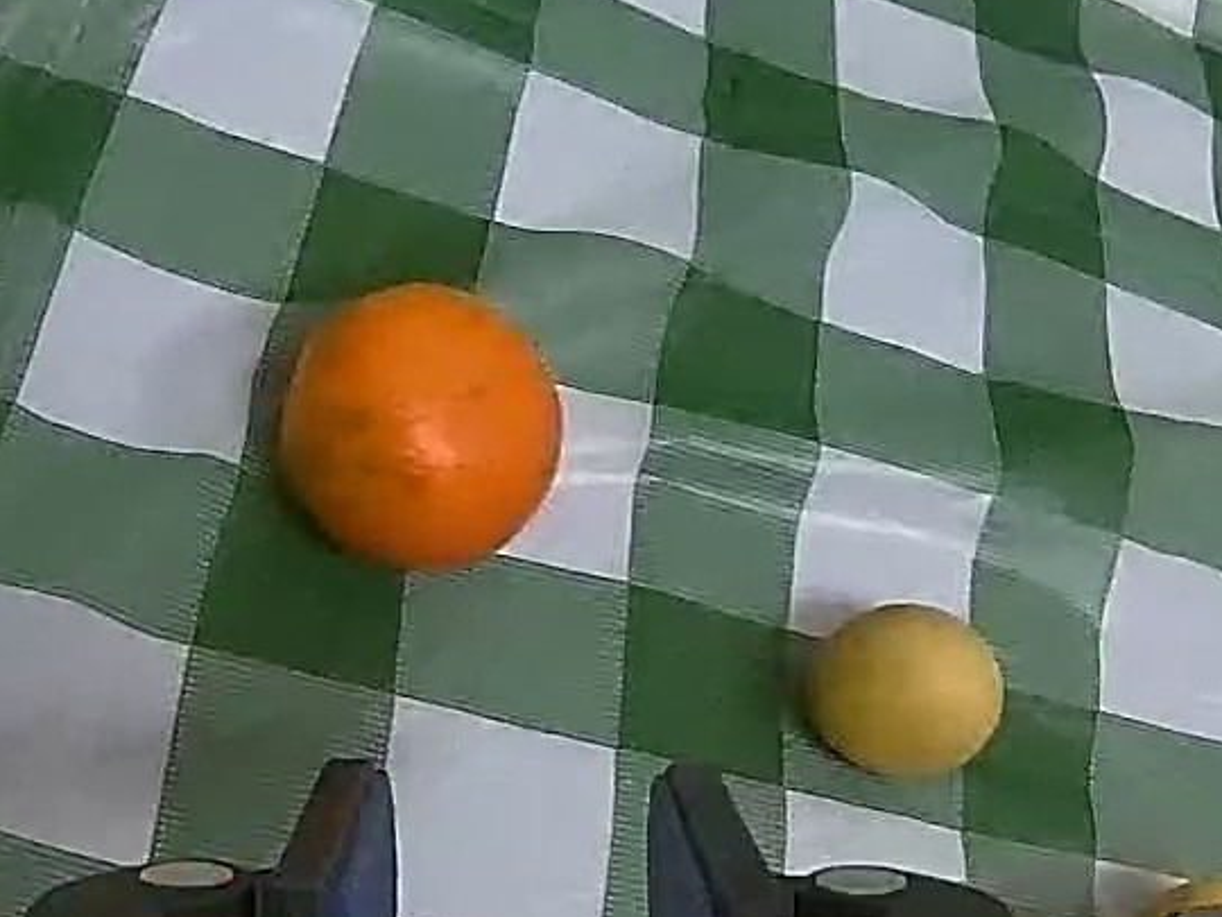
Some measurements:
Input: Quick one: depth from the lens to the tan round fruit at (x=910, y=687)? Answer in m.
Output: Approx. 0.243 metres.
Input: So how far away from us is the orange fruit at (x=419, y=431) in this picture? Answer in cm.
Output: Approx. 22.1 centimetres.
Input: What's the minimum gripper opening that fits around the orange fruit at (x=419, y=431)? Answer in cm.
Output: Approx. 3.9 centimetres.
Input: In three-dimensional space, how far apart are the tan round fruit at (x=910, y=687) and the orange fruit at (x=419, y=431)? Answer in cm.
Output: Approx. 8.4 centimetres.
